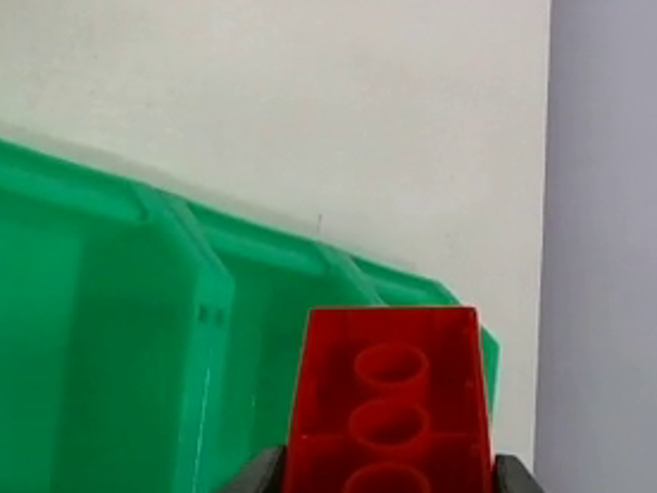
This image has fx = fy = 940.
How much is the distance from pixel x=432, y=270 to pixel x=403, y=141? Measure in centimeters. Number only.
9.3

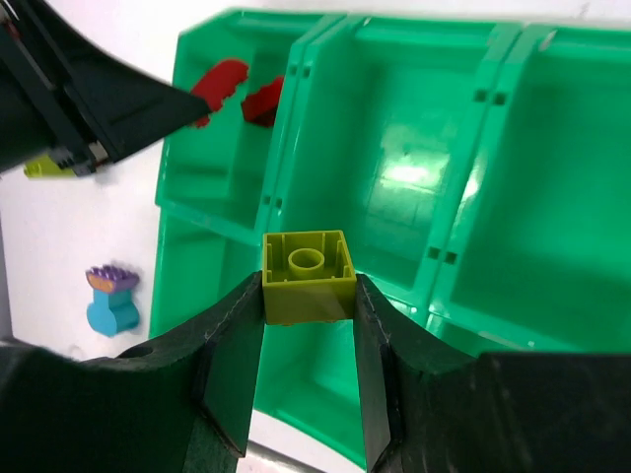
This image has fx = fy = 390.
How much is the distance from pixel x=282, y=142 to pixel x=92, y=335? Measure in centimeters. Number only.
47.6

